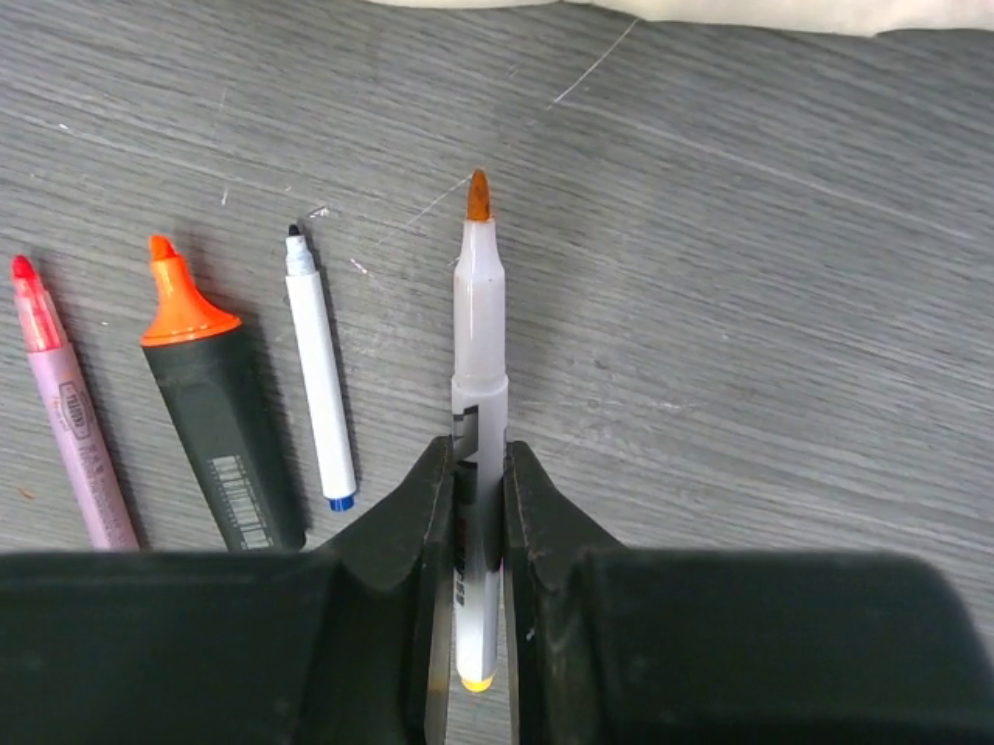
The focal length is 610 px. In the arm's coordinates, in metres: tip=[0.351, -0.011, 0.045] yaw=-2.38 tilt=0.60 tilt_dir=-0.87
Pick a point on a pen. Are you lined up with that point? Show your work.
Pen: at (59, 381)
Where the gripper would land if lowered vertically: (479, 452)
Error right in the image ≈ -0.118 m
Error up in the image ≈ 0.011 m
Image right, in the arm's axes = (cos(yaw), sin(yaw)) = (cos(-2.38), sin(-2.38)) = (-0.724, -0.690)
Image up, in the arm's axes = (-sin(yaw), cos(yaw)) = (0.690, -0.724)
Move = error right × image right + error up × image up = -0.118 × (-0.724, -0.690) + 0.011 × (0.690, -0.724) = (0.093, 0.073) m
Goal = tip + move = (0.351, -0.011) + (0.093, 0.073) = (0.444, 0.062) m
Distance to move = √(0.093² + 0.073²) = 0.118 m
Lined up (within 0.02 m)? 0.118 ≥ 0.02, so no
